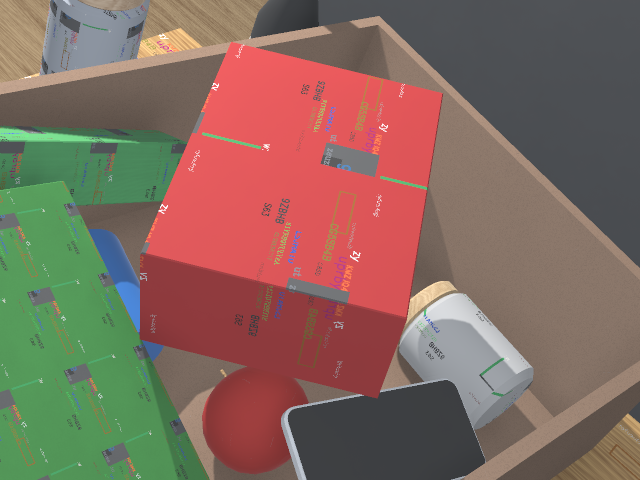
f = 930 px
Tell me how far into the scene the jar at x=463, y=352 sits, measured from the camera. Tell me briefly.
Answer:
Close to 0.748 m.
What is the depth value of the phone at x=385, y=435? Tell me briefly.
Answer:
0.665 m or so.
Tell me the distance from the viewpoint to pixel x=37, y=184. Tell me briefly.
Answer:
The camera is 0.632 m from pixel x=37, y=184.
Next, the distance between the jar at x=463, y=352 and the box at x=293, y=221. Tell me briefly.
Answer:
Close to 0.242 m.
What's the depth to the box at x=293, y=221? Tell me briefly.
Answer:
0.572 m.
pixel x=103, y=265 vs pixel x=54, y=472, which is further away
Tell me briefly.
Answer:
Pixel x=103, y=265, it's more distant.
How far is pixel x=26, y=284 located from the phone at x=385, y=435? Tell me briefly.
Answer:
Best guess: 0.270 m.
